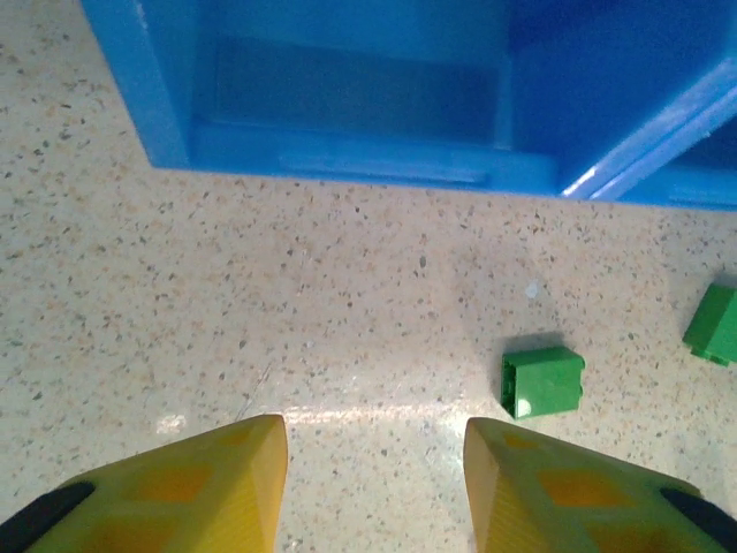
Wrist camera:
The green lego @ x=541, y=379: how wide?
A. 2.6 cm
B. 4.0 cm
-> B
